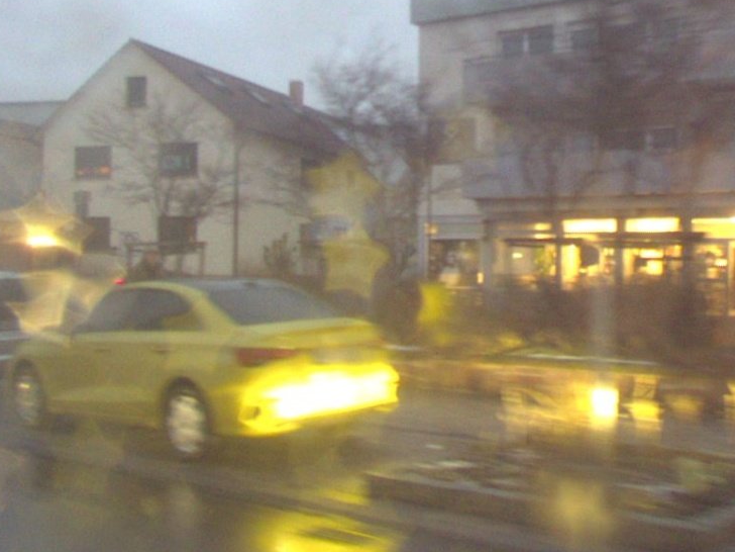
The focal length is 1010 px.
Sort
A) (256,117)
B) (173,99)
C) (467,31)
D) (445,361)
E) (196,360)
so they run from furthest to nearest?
(256,117)
(173,99)
(445,361)
(196,360)
(467,31)

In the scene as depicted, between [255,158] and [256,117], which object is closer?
[255,158]

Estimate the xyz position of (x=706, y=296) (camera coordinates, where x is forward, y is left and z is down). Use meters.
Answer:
(11.06, -3.78, 0.23)

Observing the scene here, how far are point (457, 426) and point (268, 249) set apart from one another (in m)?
27.9

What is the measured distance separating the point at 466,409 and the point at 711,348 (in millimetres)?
2752

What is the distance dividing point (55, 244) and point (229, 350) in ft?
68.5

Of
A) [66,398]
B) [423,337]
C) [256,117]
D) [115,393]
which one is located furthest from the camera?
[256,117]

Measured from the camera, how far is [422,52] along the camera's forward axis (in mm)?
32610

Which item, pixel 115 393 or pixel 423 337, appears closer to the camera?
pixel 115 393

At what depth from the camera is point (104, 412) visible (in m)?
8.90

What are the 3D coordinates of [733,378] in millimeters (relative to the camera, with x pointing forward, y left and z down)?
(9545, -3521, 959)

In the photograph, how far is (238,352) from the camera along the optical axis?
25.5ft

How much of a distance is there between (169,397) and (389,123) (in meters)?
9.19

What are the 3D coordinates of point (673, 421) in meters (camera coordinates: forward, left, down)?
(9.78, -3.01, 1.37)

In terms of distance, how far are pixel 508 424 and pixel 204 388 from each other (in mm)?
3825

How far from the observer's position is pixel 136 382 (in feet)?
28.2

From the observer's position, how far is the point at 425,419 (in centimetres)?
1066

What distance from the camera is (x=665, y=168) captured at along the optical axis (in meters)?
26.1

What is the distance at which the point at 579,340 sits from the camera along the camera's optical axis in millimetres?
13439

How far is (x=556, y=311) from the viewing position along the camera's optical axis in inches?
557

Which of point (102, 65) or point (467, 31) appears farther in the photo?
point (102, 65)

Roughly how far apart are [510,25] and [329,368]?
2.98m

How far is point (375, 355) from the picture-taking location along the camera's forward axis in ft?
27.2
